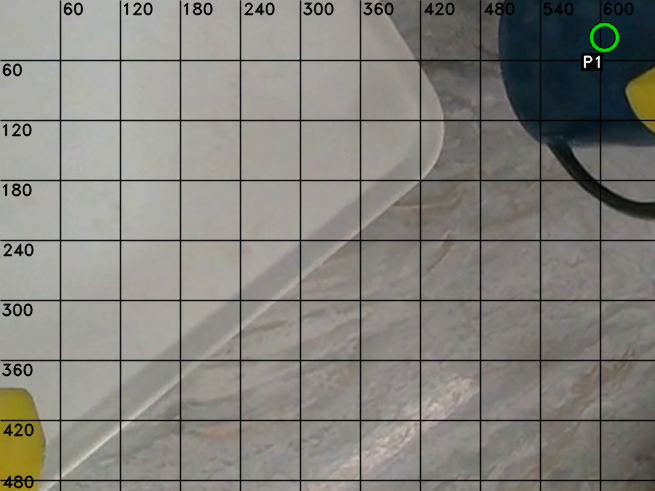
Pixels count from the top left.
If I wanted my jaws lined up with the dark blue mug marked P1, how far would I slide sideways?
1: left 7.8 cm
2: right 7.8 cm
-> 2: right 7.8 cm
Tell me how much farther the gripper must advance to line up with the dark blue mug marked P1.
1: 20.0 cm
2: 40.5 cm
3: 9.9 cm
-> 1: 20.0 cm
